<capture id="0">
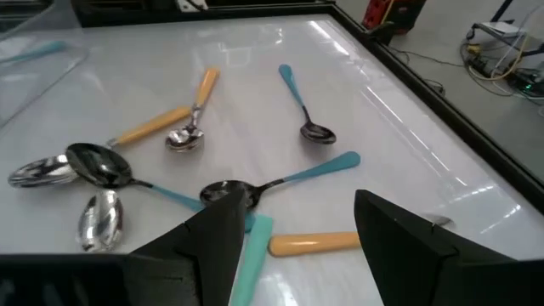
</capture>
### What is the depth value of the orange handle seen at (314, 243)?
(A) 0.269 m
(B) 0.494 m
A

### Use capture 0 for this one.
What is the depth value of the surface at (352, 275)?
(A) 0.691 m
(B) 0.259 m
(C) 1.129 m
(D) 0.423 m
B

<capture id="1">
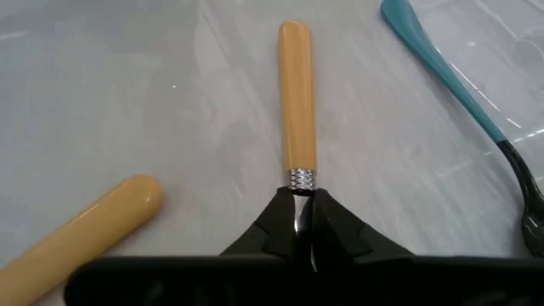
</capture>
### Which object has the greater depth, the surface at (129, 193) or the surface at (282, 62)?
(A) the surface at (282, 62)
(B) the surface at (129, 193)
A

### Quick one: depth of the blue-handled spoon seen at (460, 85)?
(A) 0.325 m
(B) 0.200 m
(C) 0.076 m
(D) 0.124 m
D

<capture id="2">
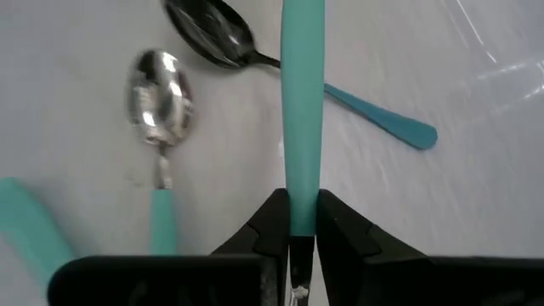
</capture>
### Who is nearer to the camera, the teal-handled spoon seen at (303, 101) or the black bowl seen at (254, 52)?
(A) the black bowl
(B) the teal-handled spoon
B

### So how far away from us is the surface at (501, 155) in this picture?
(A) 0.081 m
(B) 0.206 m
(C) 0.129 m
B

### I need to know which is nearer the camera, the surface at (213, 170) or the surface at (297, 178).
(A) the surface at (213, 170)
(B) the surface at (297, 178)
B

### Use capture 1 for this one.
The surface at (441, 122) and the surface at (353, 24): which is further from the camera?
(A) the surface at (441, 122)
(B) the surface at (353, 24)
B

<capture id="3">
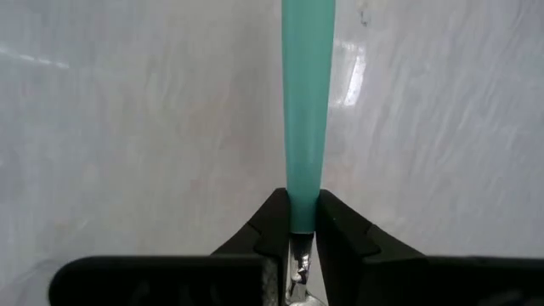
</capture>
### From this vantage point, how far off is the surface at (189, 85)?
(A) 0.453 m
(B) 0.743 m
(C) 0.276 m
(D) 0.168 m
D

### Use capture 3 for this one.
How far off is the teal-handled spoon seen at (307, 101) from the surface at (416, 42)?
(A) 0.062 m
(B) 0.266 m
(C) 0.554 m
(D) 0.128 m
D

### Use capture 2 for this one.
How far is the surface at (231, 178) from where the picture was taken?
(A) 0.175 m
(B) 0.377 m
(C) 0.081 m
A

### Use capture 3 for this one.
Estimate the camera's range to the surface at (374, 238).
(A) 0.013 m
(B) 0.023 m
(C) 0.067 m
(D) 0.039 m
C

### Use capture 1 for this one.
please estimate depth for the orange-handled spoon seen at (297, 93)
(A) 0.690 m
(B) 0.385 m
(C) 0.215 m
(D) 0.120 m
D

